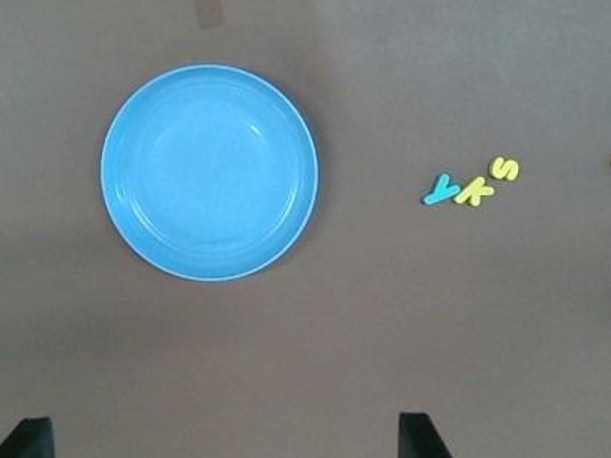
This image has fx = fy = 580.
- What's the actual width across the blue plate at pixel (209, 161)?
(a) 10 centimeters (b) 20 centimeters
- (b) 20 centimeters
